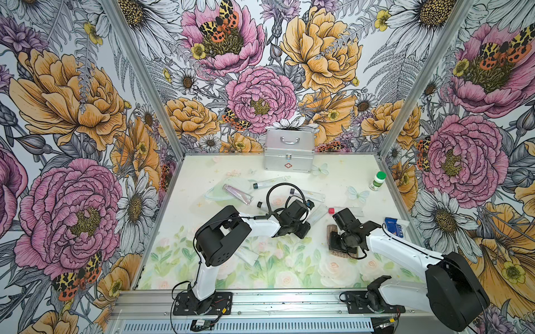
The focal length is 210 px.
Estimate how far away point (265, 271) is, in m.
0.83
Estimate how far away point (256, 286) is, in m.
0.80
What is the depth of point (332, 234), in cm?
80.0
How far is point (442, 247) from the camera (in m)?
0.84
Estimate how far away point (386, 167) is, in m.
1.25
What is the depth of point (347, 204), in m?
1.03
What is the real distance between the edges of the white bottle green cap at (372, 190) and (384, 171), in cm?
10.8
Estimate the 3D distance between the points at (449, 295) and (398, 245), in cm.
13.3
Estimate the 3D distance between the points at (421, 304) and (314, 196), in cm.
58.1
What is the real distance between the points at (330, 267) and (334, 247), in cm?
11.5
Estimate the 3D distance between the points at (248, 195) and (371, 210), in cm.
59.3
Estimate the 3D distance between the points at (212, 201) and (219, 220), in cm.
52.4
